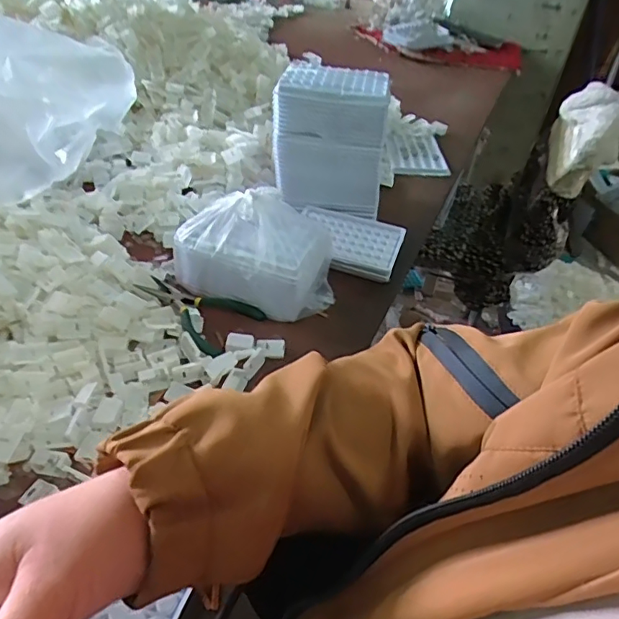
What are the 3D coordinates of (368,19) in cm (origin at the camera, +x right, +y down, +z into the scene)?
(15.6, -76.8, 139.5)

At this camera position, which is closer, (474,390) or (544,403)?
(544,403)

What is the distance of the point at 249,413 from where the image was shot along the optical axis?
0.263m

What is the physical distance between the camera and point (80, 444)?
410 millimetres

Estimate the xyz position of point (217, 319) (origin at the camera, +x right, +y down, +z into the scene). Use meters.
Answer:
(-0.094, 0.010, 0.533)

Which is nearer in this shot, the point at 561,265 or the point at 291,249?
the point at 291,249

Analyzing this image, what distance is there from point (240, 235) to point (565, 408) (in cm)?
36.7

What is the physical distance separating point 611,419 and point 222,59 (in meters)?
0.874

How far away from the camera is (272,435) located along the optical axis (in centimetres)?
26.1

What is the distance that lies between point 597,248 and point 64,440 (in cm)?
222.7

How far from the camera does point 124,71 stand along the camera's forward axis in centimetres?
64.7

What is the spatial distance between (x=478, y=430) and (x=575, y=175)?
93.1 centimetres

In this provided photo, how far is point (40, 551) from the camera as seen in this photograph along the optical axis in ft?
0.694

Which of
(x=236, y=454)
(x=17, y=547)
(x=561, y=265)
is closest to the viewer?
(x=17, y=547)

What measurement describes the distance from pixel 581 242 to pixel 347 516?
2123 millimetres

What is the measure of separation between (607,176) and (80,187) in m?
2.324

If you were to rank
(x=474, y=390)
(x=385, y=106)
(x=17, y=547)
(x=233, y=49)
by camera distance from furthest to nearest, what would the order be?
(x=233, y=49) → (x=385, y=106) → (x=474, y=390) → (x=17, y=547)

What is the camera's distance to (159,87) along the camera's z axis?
2.642 ft

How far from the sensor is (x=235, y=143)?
722 millimetres

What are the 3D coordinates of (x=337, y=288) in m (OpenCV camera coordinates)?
(0.031, -0.024, 0.586)

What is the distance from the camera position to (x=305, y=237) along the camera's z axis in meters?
0.544

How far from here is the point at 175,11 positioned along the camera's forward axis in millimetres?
900

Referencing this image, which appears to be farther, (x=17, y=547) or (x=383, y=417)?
(x=383, y=417)
